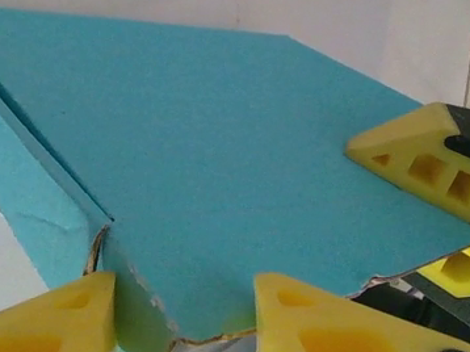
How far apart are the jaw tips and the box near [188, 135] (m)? about 0.072m
